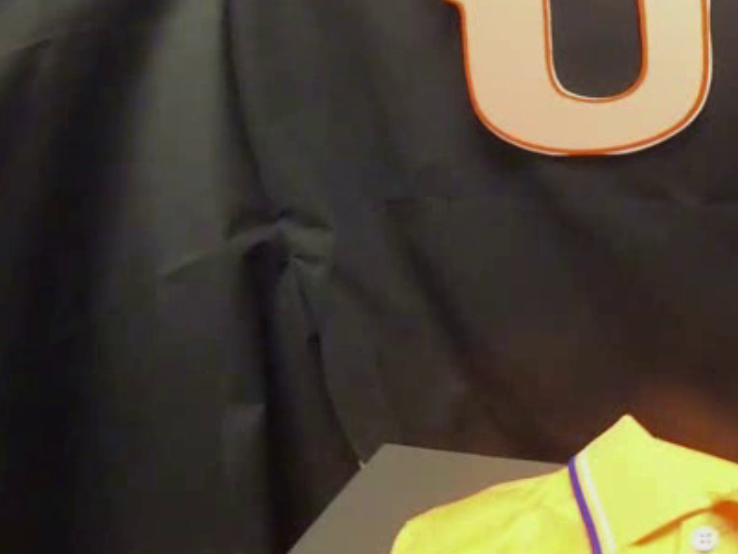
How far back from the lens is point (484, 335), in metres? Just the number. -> 0.758
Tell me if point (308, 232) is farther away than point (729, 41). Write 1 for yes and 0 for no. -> 1
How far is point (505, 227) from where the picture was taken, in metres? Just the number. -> 0.695
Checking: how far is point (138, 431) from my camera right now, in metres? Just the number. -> 0.790
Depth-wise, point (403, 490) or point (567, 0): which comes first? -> point (403, 490)
